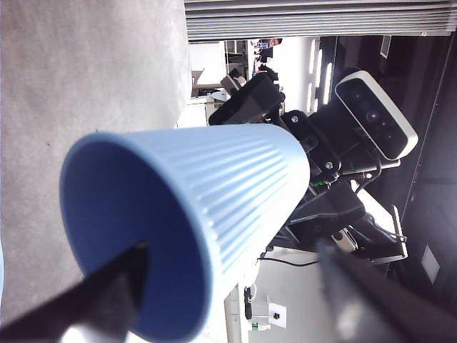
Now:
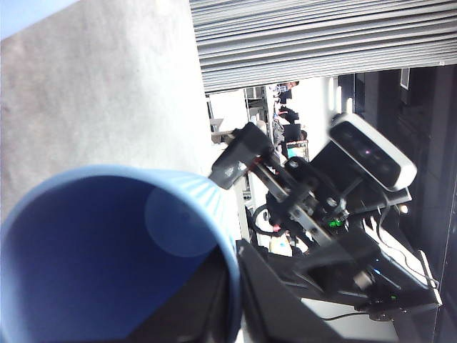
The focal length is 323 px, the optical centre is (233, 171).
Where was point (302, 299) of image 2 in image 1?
[280, 249]
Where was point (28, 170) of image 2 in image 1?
[2, 94]
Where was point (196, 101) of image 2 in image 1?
[178, 46]
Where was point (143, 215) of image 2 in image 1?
hidden
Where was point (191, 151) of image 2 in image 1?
[171, 99]
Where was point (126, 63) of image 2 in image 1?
out of view
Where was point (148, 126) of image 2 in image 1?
[129, 64]
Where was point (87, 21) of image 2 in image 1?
out of view
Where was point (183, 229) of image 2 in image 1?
hidden
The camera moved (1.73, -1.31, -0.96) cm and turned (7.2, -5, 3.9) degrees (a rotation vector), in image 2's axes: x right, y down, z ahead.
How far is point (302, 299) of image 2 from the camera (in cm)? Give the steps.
Match in image 1: (280, 249)
Lens distortion: small
With the camera's turn undone = (280, 249) rotated by (-7.2, 5, -3.9) degrees = (319, 291)
Shift in x = 319 − 302 = 17 px
Pixels from centre = 319 − 233 = 86 px
Depth = (focal length × move right − pixels from centre × move ahead) / shift = (323 × 1.73 − 86 × (-0.96)) / 17 = (558.79 − (-82.56)) / 17 = 641.35 / 17 = 37.7 cm
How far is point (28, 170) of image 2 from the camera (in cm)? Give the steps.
Match in image 1: (2, 94)
Lens distortion: small
With the camera's turn undone = (2, 94) rotated by (-7.2, 5, -3.9) degrees = (43, 153)
Shift in y = 153 − 170 = -17 px
Pixels from centre = 153 − 171 = -18 px
Depth = (focal length × move down − pixels from centre × move ahead) / shift = (323 × (-1.31) − (-18) × (-0.96)) / (-17) = (-423.13 − 17.28) / (-17) = -440.41 / (-17) = 25.9 cm
